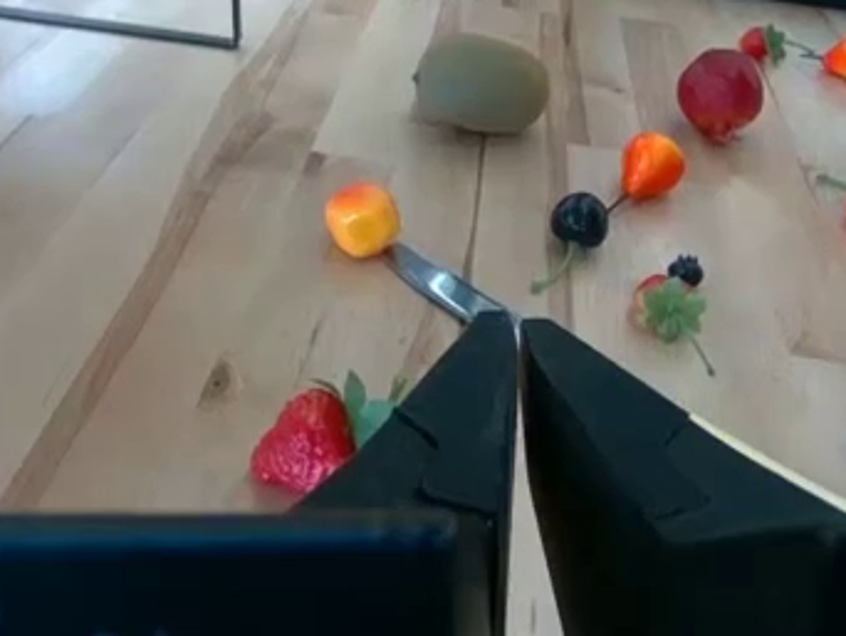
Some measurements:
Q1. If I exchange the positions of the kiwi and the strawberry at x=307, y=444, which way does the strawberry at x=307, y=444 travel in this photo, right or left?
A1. right

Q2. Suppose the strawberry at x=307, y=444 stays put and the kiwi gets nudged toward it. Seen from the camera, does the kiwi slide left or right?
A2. left

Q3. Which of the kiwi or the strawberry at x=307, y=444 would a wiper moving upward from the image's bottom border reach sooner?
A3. the strawberry

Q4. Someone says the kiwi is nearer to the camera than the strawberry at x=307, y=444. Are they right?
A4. no

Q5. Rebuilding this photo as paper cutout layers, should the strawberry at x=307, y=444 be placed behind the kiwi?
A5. no

